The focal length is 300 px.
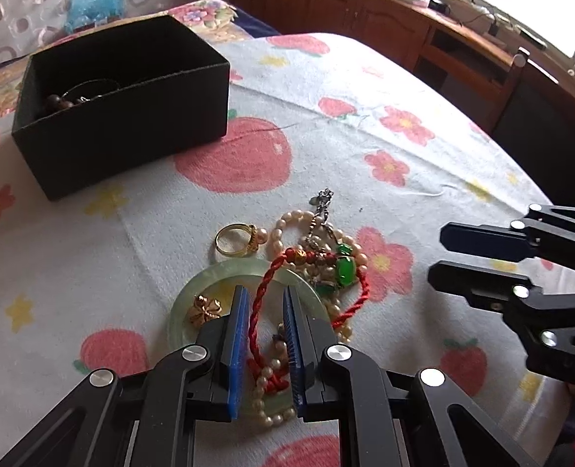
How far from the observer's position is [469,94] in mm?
1094

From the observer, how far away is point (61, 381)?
0.096 meters

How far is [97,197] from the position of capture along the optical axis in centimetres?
15.2

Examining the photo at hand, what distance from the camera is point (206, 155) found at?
183 mm

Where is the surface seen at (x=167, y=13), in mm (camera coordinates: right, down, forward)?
(-503, -951, 983)

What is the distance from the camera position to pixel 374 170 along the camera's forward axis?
7.99 inches

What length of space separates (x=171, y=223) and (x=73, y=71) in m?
0.173

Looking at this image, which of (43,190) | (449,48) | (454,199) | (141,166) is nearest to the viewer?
(43,190)

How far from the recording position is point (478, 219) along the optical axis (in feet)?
0.648

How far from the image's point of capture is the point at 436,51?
0.959 metres

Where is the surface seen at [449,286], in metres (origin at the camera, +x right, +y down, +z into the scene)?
(0.080, 0.027, 0.134)

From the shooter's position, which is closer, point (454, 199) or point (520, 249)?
point (520, 249)

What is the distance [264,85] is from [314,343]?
226 millimetres

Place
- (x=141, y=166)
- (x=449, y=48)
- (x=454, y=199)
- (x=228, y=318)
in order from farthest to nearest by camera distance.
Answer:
1. (x=449, y=48)
2. (x=454, y=199)
3. (x=141, y=166)
4. (x=228, y=318)

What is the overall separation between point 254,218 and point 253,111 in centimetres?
10.0

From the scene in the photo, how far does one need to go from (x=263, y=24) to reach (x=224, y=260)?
1.205 m

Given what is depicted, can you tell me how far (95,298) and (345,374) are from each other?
0.117 meters

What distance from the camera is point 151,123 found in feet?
0.493

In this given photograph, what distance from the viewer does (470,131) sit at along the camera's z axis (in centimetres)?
27.3

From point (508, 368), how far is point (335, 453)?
118 millimetres

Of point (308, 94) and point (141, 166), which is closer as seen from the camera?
point (141, 166)

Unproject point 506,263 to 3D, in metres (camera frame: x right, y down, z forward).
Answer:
(0.159, 0.023, 0.177)

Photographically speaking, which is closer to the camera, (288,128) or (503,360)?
(503,360)
